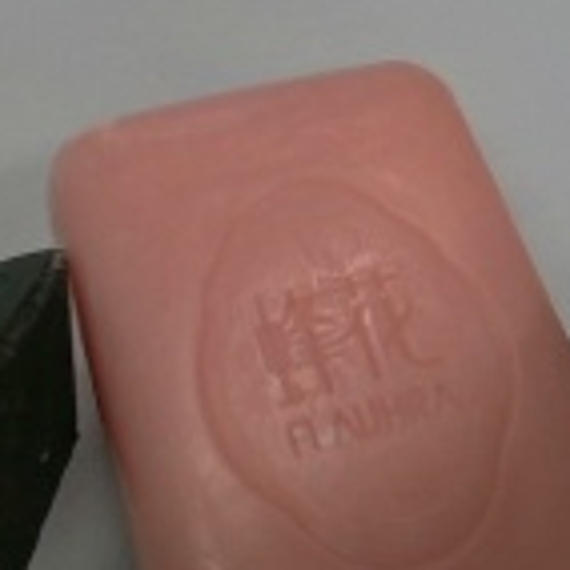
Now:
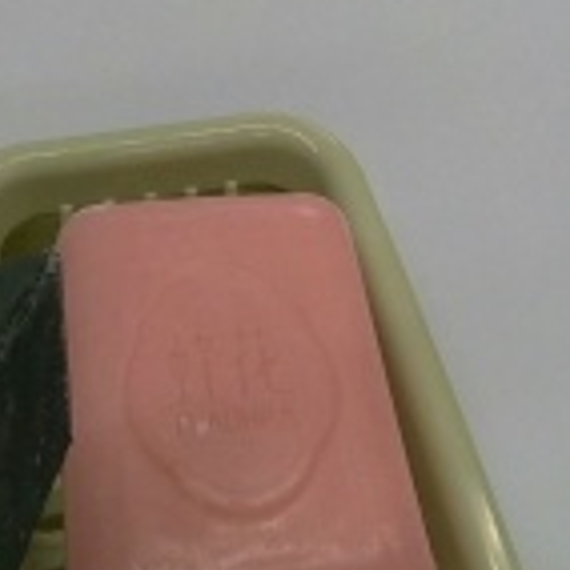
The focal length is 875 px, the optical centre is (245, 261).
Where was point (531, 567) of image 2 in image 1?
out of view
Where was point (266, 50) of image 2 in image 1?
out of view
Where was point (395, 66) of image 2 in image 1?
out of view
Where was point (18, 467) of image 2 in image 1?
on the gripper
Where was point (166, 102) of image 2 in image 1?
out of view
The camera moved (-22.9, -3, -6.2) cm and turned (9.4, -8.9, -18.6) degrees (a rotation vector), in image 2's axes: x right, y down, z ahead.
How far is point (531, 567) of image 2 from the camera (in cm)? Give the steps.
Match in image 1: out of view, so can't triangulate
Depth by eye ≈ 16.9 cm
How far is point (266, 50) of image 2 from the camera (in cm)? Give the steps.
Match in image 1: out of view, so can't triangulate
Depth by eye ≈ 24.0 cm
